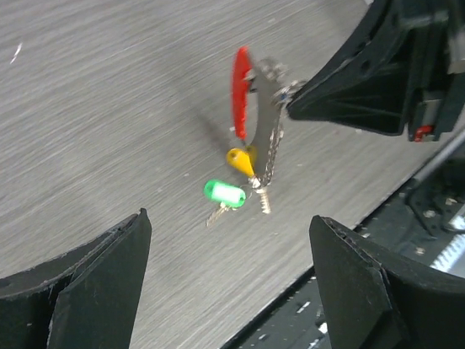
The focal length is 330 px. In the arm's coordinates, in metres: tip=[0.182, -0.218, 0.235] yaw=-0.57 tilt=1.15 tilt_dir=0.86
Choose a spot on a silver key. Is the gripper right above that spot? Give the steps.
Silver key: at (222, 208)
Spot straight below the gripper: (168, 247)
Offset right in the image ~ 0.058 m
Offset up in the image ~ 0.045 m
Image right, in the arm's axes = (cos(yaw), sin(yaw)) = (cos(-0.57), sin(-0.57)) = (0.842, -0.540)
Image up, in the arm's axes = (-sin(yaw), cos(yaw)) = (0.540, 0.842)
Move = offset right * image right + offset up * image up = 0.058 * (0.842, -0.540) + 0.045 * (0.540, 0.842) = (0.073, 0.007) m
Goal = tip + move = (0.182, -0.218) + (0.073, 0.007) = (0.255, -0.211) m
Length of the move = sqrt(0.073**2 + 0.007**2) = 0.073 m
Lined up (within 0.02 m)? 0.073 >= 0.02, so no
